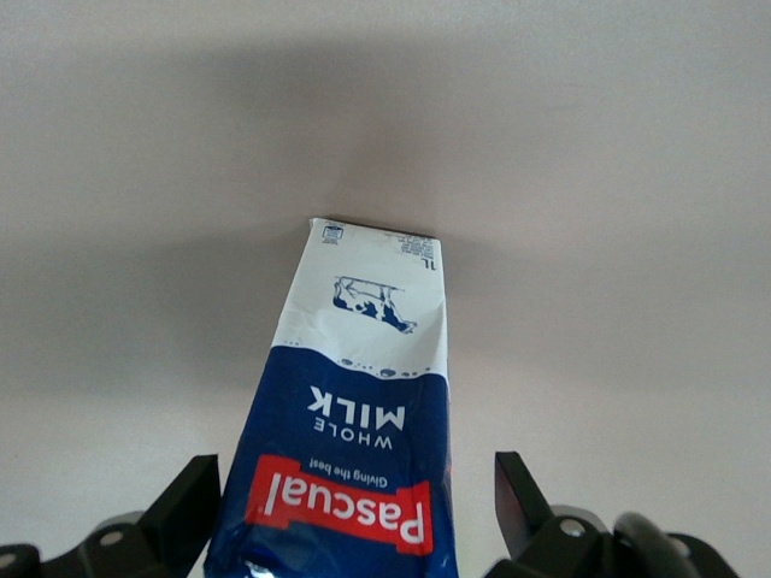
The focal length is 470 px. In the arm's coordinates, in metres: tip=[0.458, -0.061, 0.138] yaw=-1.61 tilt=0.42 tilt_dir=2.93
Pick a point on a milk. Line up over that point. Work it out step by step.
Milk: pixel (362, 399)
Going straight down, the gripper lands at: (385, 271)
Gap right in the image: about 0.001 m
Gap up in the image: about 0.022 m, after correcting for the viewing angle (in raw pixels, the point is below the landing spot)
Image right, in the arm's axes = (cos(yaw), sin(yaw)) = (cos(-1.61), sin(-1.61)) = (-0.039, -0.999)
Image up, in the arm's axes = (-sin(yaw), cos(yaw)) = (0.999, -0.039)
Move = gap right * image right + gap up * image up = 0.001 * (-0.039, -0.999) + 0.022 * (0.999, -0.039) = (0.022, -0.002) m
New position = tip + move = (0.458, -0.061) + (0.022, -0.002) = (0.480, -0.063) m
Distance to move = sqrt(0.022^2 + (-0.002)^2) = 0.022 m
Already lined up (within 0.02 m)? 0.022 >= 0.02, so no
